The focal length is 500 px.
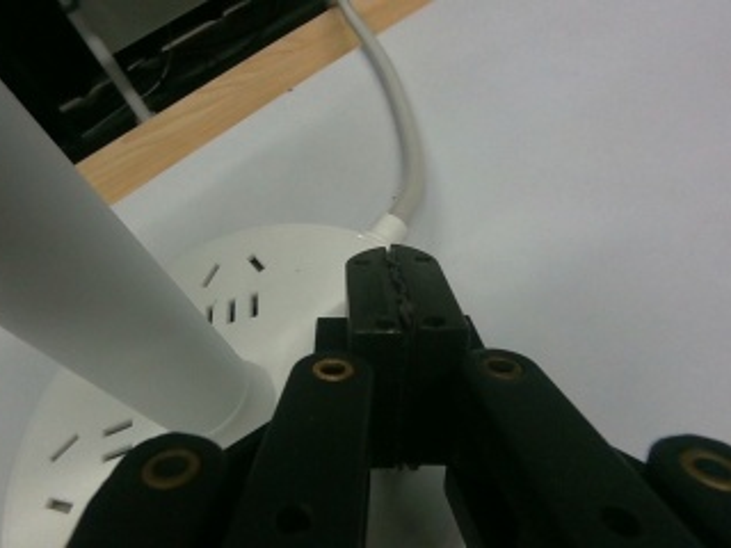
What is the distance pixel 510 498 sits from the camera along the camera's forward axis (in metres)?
0.06

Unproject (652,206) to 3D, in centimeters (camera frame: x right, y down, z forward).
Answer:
(8.7, -2.0, 15.4)

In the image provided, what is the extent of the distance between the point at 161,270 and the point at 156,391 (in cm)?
2.2

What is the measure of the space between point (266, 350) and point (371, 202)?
0.277 feet

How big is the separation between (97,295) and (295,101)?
0.19 meters

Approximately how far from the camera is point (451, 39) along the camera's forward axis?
0.24m

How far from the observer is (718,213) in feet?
0.48

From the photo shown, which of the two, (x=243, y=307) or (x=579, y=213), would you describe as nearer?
(x=243, y=307)

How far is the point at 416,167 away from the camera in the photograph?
188 millimetres

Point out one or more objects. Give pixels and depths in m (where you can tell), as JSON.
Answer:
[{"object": "white cable", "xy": [405, 126]}, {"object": "white stem", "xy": [5, 215], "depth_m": 0.055}]

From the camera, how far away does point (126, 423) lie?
0.12 metres

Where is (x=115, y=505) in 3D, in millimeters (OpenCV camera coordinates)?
(-25, 23, 48)

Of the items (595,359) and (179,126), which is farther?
(179,126)

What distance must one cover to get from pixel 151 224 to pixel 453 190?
130 mm

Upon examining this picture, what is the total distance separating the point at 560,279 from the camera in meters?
0.15

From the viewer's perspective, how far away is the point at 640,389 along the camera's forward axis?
0.405 ft

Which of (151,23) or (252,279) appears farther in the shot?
(151,23)

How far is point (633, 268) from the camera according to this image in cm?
14.3
